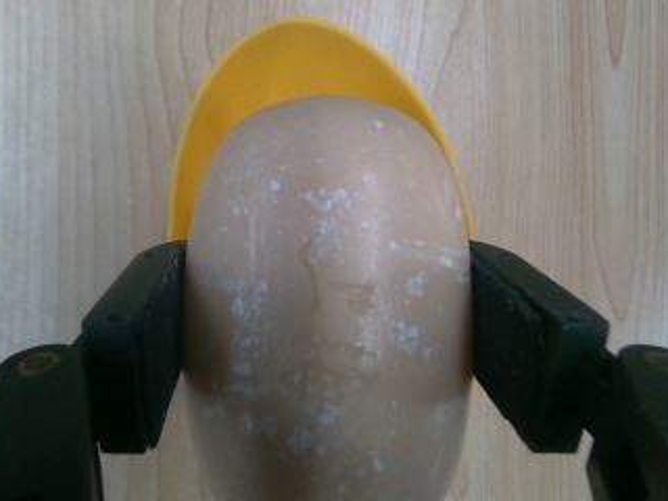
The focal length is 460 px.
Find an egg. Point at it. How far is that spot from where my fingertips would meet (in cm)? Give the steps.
Where the fingertips would meet: pixel (321, 276), depth ≈ 11.2 cm
Egg: pixel (326, 272), depth ≈ 6.8 cm
Ahead = object depth - fingertip depth = 6.8 - 11.2 = -4.4 cm
Right of the fingertips ≈ -0.3 cm
Down from the fingertips ≈ -0.3 cm
Straight-line distance = √(ahead² + right² + down²) = √((-4.4)² + (-0.3)² + (-0.3)²) = 4.4 cm
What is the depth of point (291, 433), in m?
0.068
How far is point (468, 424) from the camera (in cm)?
16.9
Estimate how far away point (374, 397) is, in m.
0.067
